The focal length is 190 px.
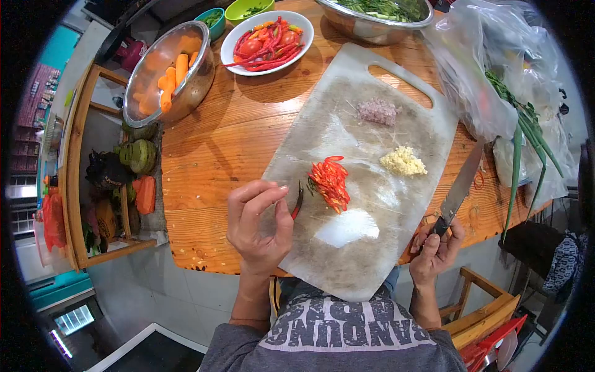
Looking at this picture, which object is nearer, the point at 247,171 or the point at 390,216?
the point at 390,216

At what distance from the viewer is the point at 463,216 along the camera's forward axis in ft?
0.816

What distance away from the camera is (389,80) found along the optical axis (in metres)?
0.264

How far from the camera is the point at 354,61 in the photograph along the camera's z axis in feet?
0.855

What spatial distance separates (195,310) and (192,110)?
1.425 metres

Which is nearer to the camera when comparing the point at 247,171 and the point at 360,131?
the point at 360,131

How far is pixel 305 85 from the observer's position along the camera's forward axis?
0.922 ft

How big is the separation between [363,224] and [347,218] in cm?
2.6

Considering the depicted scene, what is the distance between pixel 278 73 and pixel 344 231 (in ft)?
0.912

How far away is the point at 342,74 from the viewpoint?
26.3 cm

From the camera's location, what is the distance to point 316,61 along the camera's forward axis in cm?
27.8

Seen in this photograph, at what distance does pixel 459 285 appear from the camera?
0.801 metres

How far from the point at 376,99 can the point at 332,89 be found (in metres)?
0.070

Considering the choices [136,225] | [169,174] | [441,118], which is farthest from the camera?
[136,225]

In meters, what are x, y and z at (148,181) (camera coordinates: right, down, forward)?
(-1.067, -0.040, 1.015)

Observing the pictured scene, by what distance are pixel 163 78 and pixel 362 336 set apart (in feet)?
1.890

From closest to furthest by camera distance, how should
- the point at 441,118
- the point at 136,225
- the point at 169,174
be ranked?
the point at 441,118, the point at 169,174, the point at 136,225

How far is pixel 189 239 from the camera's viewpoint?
0.302m

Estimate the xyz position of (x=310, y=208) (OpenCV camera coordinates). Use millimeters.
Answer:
(12, 31, 269)

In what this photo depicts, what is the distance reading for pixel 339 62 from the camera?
0.863 feet

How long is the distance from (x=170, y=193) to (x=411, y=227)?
1.410 ft

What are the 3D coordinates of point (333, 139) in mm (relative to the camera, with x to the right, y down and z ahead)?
(45, -68, 267)

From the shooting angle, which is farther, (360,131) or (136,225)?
(136,225)
